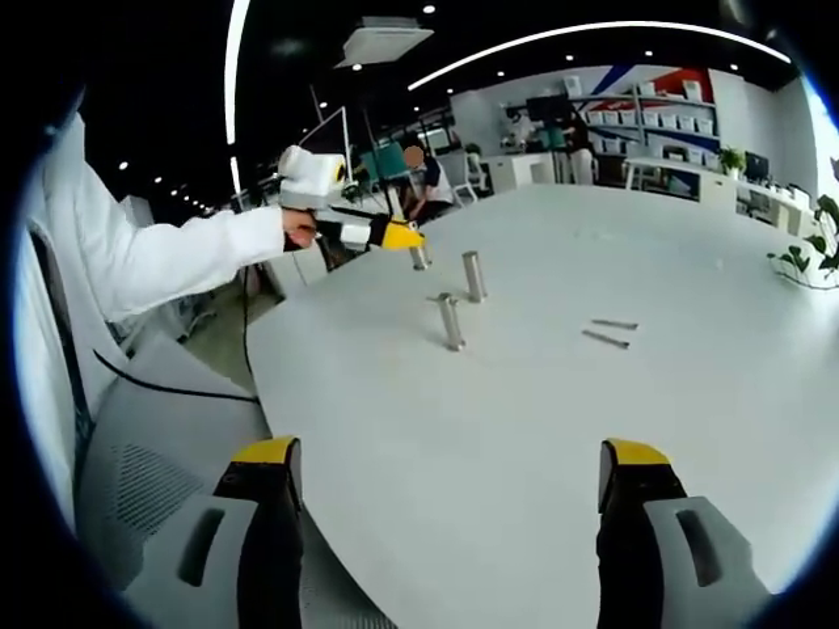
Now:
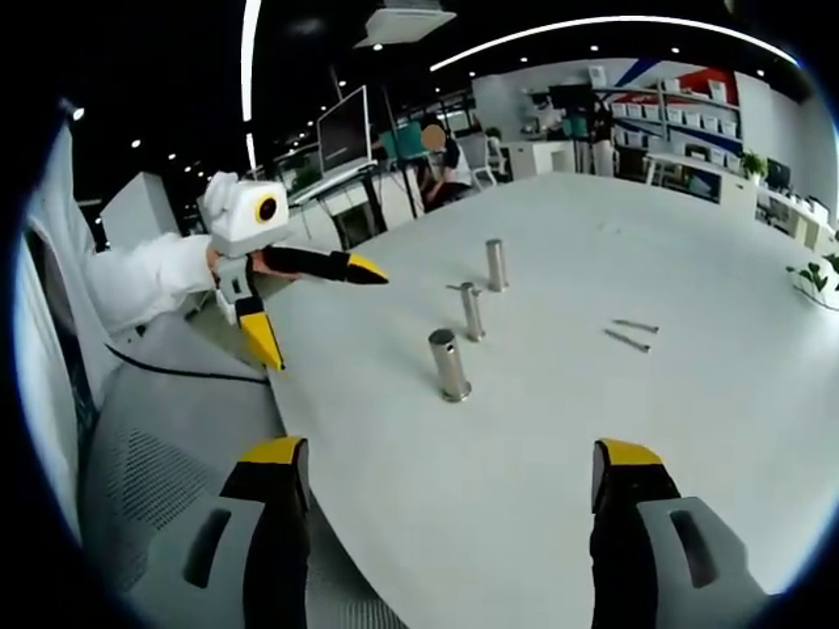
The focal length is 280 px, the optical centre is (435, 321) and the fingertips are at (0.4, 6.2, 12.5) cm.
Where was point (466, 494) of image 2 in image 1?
[455, 495]
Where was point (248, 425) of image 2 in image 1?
[237, 439]
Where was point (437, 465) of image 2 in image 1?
[425, 468]
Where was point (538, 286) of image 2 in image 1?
[517, 293]
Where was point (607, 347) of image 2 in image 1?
[587, 347]
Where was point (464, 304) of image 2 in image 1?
[443, 315]
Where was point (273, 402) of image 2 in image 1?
[262, 418]
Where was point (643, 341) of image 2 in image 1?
[622, 338]
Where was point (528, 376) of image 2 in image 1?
[510, 380]
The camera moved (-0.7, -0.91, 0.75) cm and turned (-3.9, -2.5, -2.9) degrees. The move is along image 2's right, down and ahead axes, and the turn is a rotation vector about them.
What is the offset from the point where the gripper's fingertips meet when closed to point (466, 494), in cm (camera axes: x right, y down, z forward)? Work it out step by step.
In image 1: (455, 495)
Lens distortion: large, but it mostly cancels out here
Without the rotation = (455, 495) rotated by (3.9, 2.5, 2.9) degrees = (458, 471)
Parallax in y = 471 − 494 = -23 px
Pixels from centre = 471 − 321 = 150 px
Depth = (focal length × move down − pixels from centre × move ahead) / parallax = (280 × (-0.91) − 150 × 0.75) / (-23) = (-254.8 − 112.5) / (-23) = -367.3 / (-23) = 16.0 cm
Right of the camera ≈ 2.0 cm
Down from the camera ≈ 11.6 cm
Offset = (right, down, depth) − fingertips = (2.0, 11.6, 16.0) − (0.4, 6.2, 12.5) = (1.6, 5.4, 3.5) cm
Between the fingers? no
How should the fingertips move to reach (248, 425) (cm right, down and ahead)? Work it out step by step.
In image 1: (237, 439)
Lens distortion: too large to triangulate
Depth by eye ≈ 23.9 cm
Right of the camera ≈ -20.4 cm
Down from the camera ≈ 11.3 cm
Offset = (right, down, depth) − fingertips = (-20.4, 11.3, 23.9) − (0.4, 6.2, 12.5) = (-20.8, 5.1, 11.4) cm
Between the fingers? no
